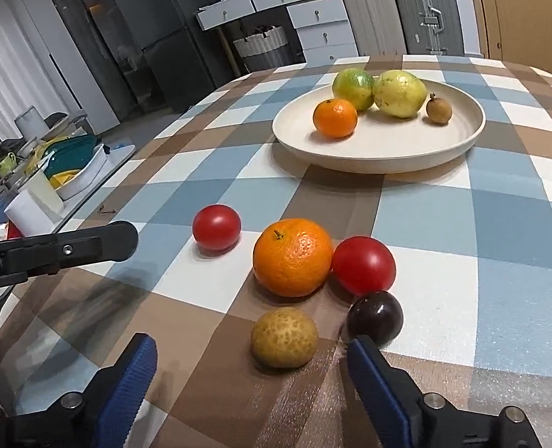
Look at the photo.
Question: Estimate how far from the lens the spot at (x=279, y=92) is. (in mm) No need to be exact. Answer in JSON.
Answer: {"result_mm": 470}

Question: What's the depth to the spot at (x=266, y=432), in mm? No need to be exact. Answer in JSON.
Answer: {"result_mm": 109}

Question: ok so the spot at (x=259, y=278) and the spot at (x=320, y=401), which one is further away from the camera in this shot
Answer in JSON.
Answer: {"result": "spot at (x=259, y=278)"}

Question: Give me the direct distance from the spot at (x=109, y=225) to the spot at (x=279, y=92). (in mm) No need to be exact. Answer in JSON.
Answer: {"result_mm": 393}

Question: From the camera, how far is the spot at (x=154, y=269), in mm? No need to be exact. Answer in JSON.
Answer: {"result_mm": 217}

Question: How distant is the spot at (x=266, y=432) from the spot at (x=320, y=401), in mm? No need to be exact. Answer in JSON.
Answer: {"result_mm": 27}

